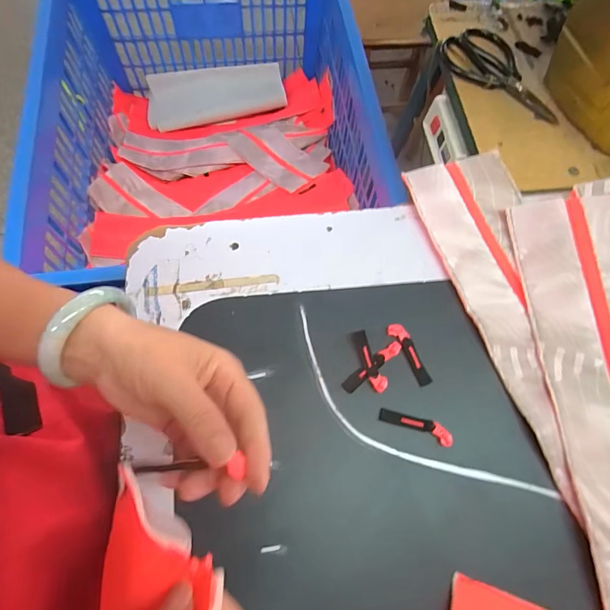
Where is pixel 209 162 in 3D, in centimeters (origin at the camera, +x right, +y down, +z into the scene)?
(-24.8, -37.0, 102.2)

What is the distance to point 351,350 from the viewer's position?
14.94 inches

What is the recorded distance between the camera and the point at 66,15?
823 mm

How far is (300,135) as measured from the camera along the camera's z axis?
40.55 inches

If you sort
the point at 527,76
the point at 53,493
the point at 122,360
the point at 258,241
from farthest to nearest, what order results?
the point at 527,76
the point at 258,241
the point at 53,493
the point at 122,360

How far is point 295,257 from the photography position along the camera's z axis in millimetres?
412

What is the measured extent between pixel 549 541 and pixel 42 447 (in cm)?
42.8

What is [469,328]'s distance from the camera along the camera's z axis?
397 millimetres

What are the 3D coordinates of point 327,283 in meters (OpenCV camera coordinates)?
(0.023, -0.022, 0.406)

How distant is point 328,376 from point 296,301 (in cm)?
8.2

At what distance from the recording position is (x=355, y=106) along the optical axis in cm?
84.8

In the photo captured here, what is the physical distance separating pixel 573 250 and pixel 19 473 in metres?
0.54

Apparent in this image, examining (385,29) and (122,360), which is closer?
(122,360)

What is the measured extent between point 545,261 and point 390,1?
93.9 cm

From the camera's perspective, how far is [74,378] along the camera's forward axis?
0.869ft

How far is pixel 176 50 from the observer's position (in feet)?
3.33

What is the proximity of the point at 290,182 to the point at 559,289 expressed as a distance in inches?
26.87

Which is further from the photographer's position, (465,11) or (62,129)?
(62,129)

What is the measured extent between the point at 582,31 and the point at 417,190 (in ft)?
0.98

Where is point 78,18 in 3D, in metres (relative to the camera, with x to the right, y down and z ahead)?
(-0.509, -0.643, 0.883)

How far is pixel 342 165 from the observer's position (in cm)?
96.1

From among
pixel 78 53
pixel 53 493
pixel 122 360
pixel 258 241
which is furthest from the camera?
pixel 78 53
